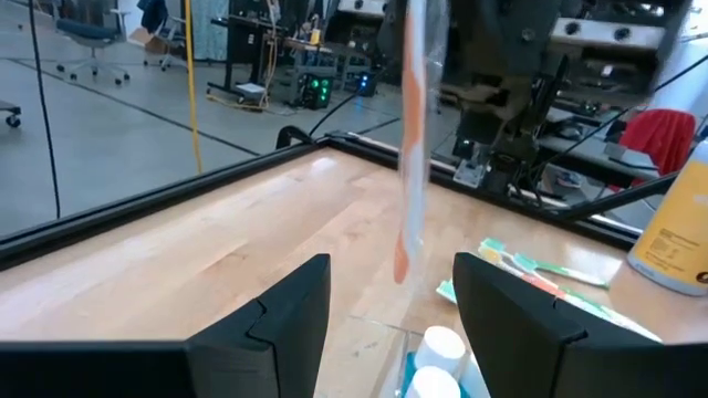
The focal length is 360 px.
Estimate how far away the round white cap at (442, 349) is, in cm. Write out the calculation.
Actual span ≈ 2.3 cm
Opposite edges: (420, 345), (465, 353)
Apparent span = √((465 − 420)² + (353 − 345)²) = 46 px
Depth = focal length × actual span ÷ apparent span = 360 × 2.3 ÷ 46 = 18.0 cm
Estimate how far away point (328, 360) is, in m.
0.28
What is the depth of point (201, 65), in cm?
556.6
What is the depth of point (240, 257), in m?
0.38
